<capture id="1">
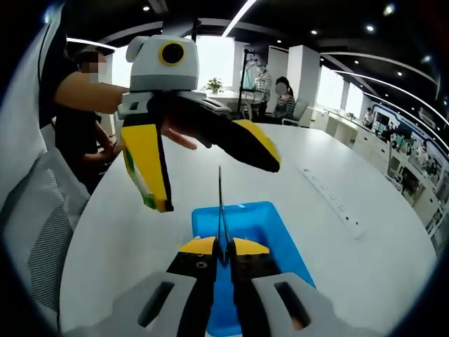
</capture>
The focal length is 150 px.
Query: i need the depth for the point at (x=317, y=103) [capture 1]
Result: Its depth is about 3.90 meters.
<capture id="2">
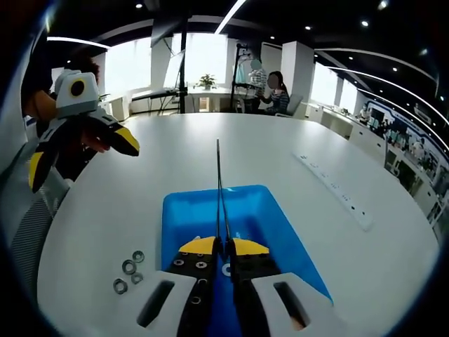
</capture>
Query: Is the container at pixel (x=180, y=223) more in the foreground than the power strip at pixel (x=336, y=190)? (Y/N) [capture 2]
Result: Y
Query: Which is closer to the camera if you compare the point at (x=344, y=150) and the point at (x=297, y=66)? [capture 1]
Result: The point at (x=344, y=150), it seems.
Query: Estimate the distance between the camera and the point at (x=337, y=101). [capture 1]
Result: It's roughly 3.91 meters from the lens.
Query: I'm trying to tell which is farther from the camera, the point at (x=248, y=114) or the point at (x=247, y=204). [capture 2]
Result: The point at (x=248, y=114) is more distant.
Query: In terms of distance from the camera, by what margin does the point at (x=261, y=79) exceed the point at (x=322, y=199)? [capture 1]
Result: My estimate is 1.65 meters.
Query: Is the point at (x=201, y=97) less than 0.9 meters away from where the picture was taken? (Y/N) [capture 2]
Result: N
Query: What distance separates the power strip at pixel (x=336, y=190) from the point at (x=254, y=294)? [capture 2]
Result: Around 0.32 meters.
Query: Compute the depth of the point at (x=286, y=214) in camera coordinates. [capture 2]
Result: It's about 0.21 meters away.
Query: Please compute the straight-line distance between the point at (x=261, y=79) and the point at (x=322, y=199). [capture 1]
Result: About 2.26 meters apart.
